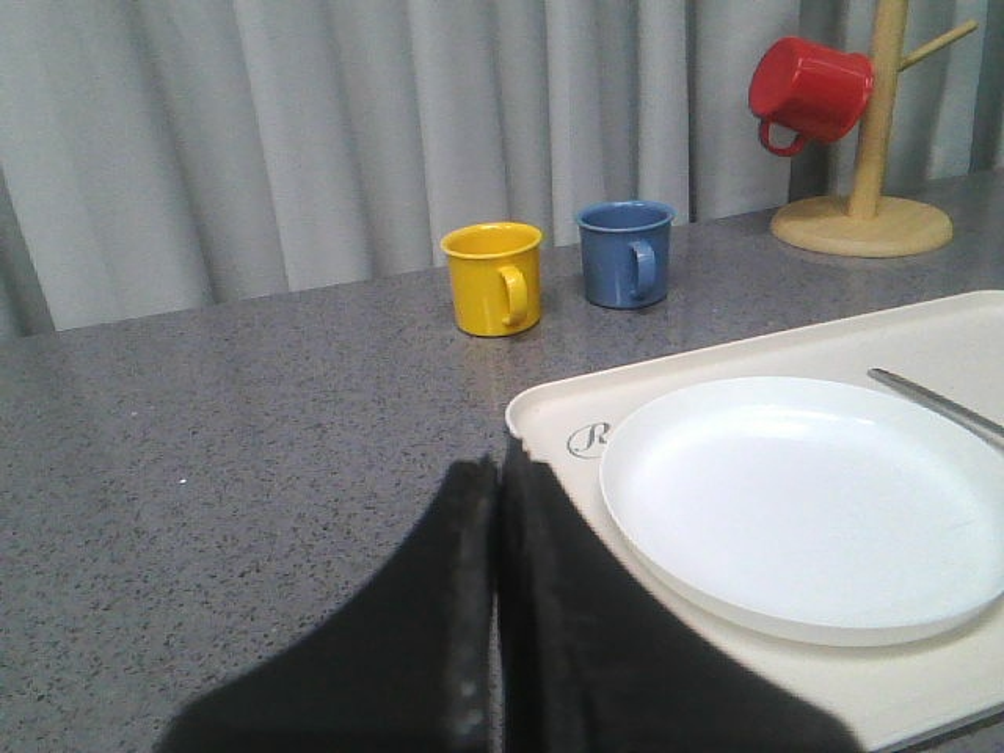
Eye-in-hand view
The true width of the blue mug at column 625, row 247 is 7cm.
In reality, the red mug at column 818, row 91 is 10cm wide.
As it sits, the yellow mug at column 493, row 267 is 7cm tall.
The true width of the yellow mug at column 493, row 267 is 7cm.
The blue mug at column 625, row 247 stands 7cm high.
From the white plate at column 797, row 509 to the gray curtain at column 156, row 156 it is 55cm.
